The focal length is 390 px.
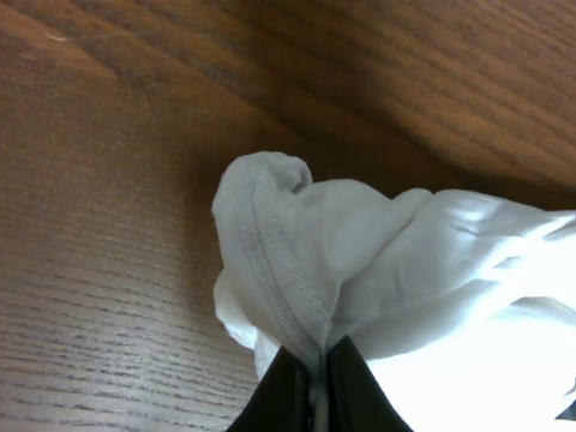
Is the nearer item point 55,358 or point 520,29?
point 55,358

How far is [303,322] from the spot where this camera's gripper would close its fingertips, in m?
0.008

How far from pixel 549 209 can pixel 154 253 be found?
0.196m

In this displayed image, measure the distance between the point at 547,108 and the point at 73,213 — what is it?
0.754 feet

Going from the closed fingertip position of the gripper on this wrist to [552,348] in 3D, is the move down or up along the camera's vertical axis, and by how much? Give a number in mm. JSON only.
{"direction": "down", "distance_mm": 32}

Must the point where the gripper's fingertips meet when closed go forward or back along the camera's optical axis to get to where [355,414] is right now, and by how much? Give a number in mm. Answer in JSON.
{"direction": "back", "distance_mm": 37}

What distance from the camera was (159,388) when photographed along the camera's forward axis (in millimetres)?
161

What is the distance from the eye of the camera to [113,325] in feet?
0.519

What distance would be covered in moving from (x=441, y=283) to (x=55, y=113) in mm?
170

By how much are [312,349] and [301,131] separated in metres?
0.106

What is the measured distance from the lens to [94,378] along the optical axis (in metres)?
0.157

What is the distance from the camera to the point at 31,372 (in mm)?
153

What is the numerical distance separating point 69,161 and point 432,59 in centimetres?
16.5

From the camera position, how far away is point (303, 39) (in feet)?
0.564

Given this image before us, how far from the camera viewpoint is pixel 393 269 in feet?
0.534

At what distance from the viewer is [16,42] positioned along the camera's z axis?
0.152 meters

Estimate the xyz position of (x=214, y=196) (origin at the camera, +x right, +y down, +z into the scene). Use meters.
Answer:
(-0.030, -0.008, 0.165)

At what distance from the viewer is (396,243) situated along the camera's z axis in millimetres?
164

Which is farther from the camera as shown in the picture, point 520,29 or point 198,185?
point 520,29

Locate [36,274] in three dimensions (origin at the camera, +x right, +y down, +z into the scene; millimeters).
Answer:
(-94, 22, 153)

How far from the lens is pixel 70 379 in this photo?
0.510 ft

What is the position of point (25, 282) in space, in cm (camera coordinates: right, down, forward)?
(-9.8, 2.5, 15.3)

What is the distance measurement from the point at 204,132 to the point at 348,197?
6.5 cm

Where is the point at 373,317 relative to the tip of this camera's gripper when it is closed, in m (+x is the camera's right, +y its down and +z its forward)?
(0.030, 0.009, 0.067)
